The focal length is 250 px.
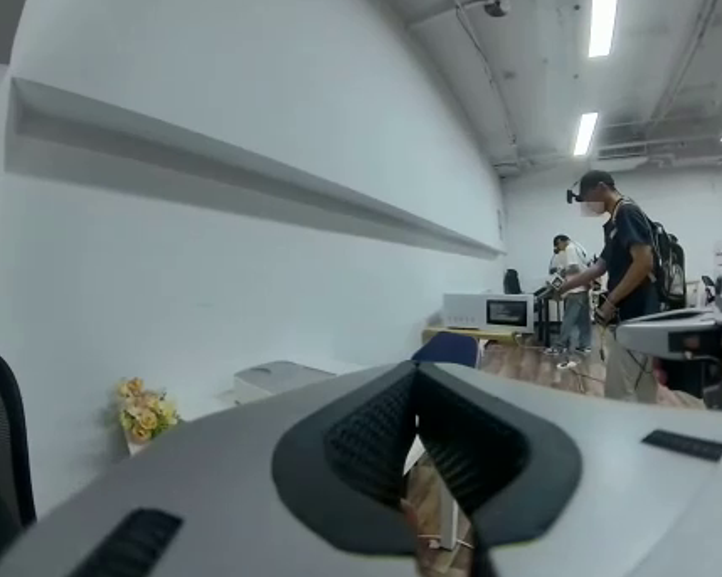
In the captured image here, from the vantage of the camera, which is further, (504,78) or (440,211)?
(504,78)

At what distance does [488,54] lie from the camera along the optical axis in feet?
5.27

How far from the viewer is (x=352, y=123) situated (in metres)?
0.94

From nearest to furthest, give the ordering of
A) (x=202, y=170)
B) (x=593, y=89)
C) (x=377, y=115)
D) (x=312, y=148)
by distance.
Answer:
(x=202, y=170) < (x=312, y=148) < (x=377, y=115) < (x=593, y=89)

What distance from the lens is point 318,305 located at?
1.08 metres

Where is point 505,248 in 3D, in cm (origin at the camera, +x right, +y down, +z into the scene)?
(267.1, -69.2, 417.7)

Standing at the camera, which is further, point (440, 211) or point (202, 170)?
point (440, 211)

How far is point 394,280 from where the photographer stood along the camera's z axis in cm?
151.2

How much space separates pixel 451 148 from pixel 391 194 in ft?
4.08

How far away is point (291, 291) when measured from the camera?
0.97m

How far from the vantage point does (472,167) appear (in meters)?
2.47

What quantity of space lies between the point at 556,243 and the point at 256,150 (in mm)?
3539

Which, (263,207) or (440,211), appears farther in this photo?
(440,211)

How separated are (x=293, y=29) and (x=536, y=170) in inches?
190.75

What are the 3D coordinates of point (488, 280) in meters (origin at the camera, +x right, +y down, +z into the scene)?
(1.881, -0.082, 3.464)

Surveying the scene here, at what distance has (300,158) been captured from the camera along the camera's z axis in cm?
76.1

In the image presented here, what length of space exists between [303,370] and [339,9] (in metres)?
1.55

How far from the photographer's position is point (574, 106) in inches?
80.02

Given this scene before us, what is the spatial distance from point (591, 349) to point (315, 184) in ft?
11.72

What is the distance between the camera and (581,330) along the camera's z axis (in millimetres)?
2418

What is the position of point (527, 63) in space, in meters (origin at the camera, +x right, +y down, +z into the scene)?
(1.638, -2.270, 1.593)

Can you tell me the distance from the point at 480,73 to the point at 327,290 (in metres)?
2.50

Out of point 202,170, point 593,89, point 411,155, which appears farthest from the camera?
point 593,89
